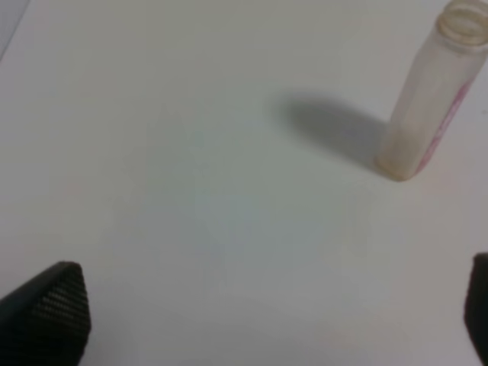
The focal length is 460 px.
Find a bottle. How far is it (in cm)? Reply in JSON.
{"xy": [450, 60], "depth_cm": 32.7}
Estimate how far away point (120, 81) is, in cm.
50.4
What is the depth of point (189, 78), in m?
0.509
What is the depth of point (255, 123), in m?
0.471
